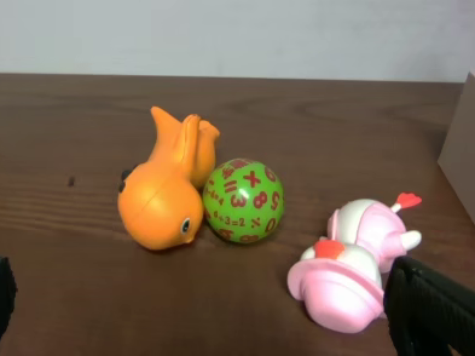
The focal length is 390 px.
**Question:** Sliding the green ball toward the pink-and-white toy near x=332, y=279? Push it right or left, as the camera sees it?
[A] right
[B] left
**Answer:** [A] right

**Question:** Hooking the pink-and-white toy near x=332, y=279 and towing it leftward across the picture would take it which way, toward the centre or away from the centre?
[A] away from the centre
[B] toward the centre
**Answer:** [B] toward the centre

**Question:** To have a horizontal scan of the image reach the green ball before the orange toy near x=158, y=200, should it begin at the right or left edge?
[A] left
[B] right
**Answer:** [B] right

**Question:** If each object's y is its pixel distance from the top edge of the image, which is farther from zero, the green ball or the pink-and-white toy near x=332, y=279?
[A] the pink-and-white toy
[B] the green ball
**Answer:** [A] the pink-and-white toy

